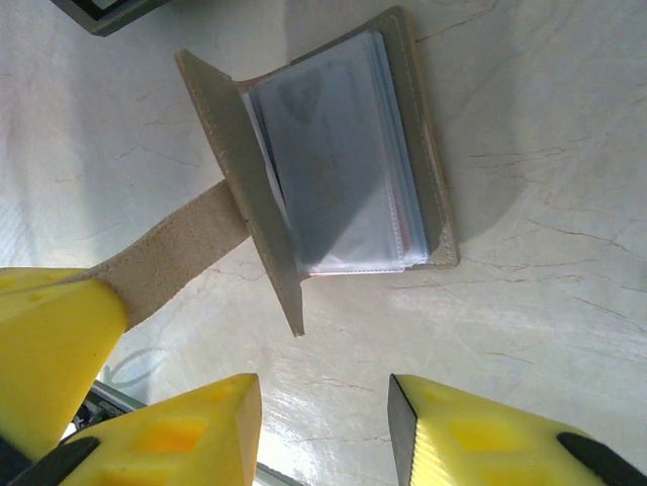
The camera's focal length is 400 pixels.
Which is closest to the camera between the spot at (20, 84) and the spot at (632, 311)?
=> the spot at (632, 311)
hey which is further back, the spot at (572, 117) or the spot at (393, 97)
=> the spot at (393, 97)
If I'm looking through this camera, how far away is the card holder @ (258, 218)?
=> about 142 millimeters
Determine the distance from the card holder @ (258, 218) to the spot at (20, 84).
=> about 334 millimeters
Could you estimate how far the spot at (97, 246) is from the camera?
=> about 342 millimeters
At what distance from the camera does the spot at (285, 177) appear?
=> about 179 millimeters
